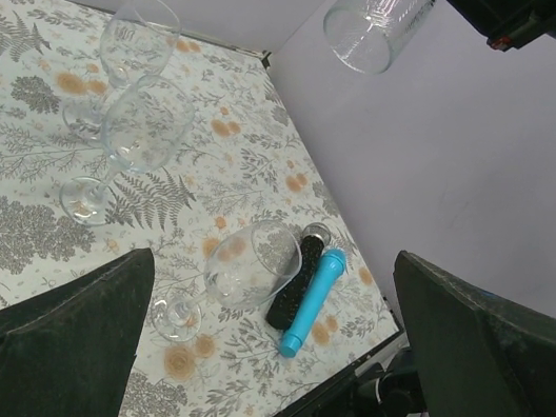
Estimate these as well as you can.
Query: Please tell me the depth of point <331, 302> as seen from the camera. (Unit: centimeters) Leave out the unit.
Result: 72.5
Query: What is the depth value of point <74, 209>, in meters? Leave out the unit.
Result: 0.487
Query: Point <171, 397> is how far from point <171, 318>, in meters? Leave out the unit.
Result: 0.090
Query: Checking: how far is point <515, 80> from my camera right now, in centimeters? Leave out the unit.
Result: 71.8
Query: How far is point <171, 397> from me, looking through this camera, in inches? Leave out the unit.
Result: 17.9
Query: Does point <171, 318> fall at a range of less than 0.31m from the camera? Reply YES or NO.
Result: NO
